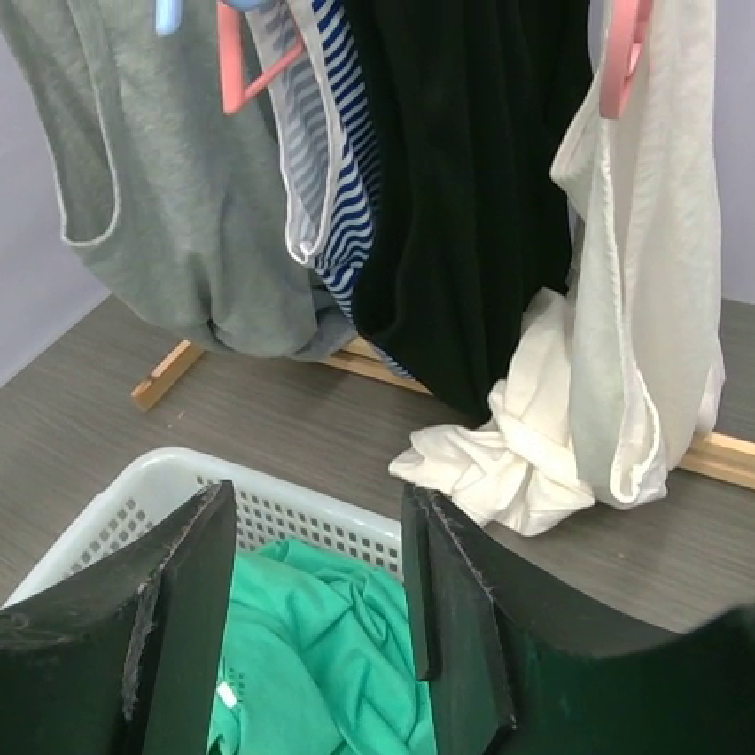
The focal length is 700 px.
Operator: Sweeping your eyes across from the left edge, would the white basket at pixel (155,486) be seen before or after the midpoint?
Robot: before
Operator: To reach the white basket at pixel (155,486) from the image centre, should the gripper move away from or towards the image's left edge?
Robot: towards
